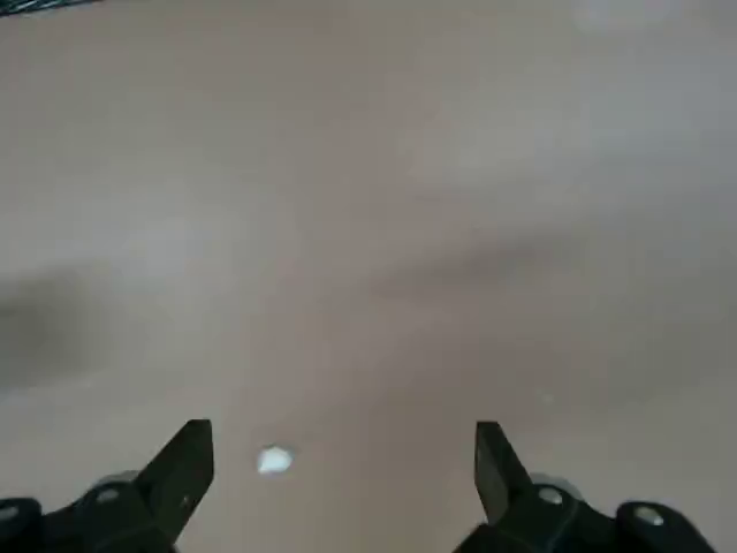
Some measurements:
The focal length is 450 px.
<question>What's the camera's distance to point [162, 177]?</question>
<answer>18.2 in</answer>
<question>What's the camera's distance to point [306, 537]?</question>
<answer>21.0 in</answer>
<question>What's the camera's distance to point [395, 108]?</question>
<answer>18.6 in</answer>
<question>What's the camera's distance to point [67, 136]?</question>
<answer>17.6 in</answer>
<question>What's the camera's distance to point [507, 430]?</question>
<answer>21.2 in</answer>
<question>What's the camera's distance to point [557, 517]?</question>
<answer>3.5 in</answer>
